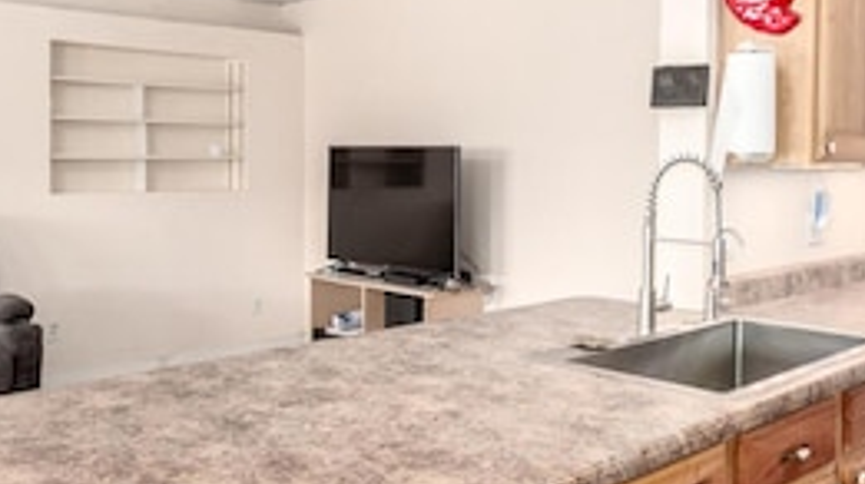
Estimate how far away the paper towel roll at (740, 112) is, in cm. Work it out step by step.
Opposite edges: (745, 46), (745, 162)
True size ≈ 32.1 cm
Apparent size = 162 − 46 = 116 px
Focal length ≈ 980 px
Distance from the camera = focal length × true size ÷ apparent size = 980 × 32.1 ÷ 116 = 271.2 cm
